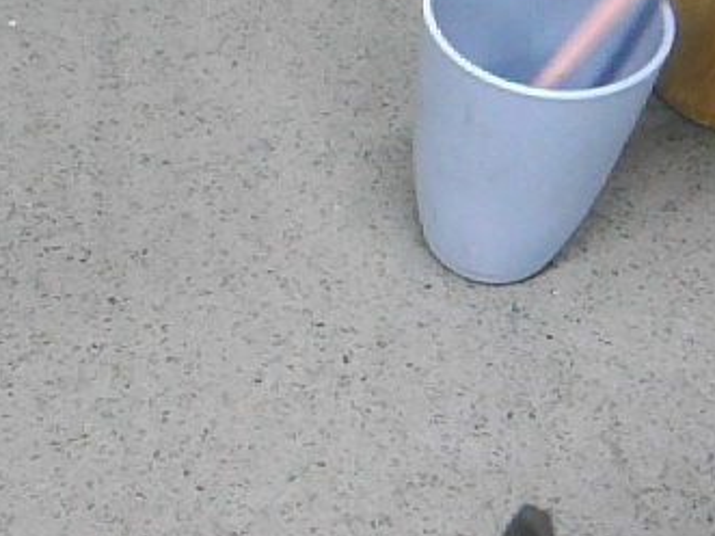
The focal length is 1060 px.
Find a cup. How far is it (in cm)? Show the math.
Location: (532, 126)
Opposite edges: (415, 100), (639, 115)
Apparent span = sqrt((639 - 415)^2 + (115 - 100)^2) = 225 px
Real span ≈ 7.1 cm
Depth = focal length * real span / apparent span = 1060 * 7.1 / 225 = 33.4 cm
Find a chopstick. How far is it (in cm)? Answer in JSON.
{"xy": [608, 20], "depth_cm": 34.4}
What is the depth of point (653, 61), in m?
0.319
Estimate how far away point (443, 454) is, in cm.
36.5
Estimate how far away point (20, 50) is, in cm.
46.5
